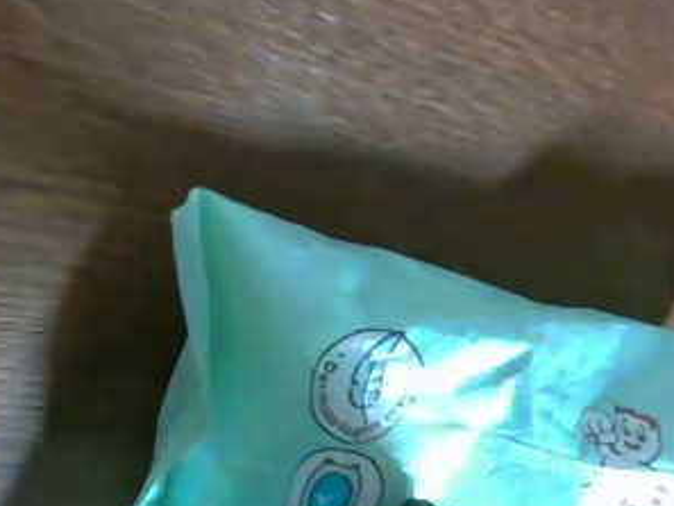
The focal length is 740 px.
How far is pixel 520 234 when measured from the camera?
125mm

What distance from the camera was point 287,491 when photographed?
85 mm

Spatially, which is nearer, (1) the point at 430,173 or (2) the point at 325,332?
(2) the point at 325,332

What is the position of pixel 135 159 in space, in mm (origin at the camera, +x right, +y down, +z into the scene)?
(-25, -11, 87)

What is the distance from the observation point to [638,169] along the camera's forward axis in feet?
0.44

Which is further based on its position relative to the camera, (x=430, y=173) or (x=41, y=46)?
(x=430, y=173)

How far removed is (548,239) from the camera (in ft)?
0.42

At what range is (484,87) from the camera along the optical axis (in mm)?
111

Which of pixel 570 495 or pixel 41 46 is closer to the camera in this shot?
pixel 41 46

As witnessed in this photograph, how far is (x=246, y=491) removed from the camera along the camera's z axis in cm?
8.4

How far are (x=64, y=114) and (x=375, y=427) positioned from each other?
0.168ft

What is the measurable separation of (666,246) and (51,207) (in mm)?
109

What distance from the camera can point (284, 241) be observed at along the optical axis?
0.282 feet

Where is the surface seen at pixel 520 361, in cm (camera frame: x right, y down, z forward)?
(2.2, 1.4, 10.0)

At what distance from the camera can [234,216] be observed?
85 millimetres

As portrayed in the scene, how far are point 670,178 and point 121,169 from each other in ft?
0.32

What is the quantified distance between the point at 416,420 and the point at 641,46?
0.233ft

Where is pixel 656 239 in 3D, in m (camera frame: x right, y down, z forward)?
(0.054, -0.002, 0.142)

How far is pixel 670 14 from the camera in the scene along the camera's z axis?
0.12m

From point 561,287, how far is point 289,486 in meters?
0.07
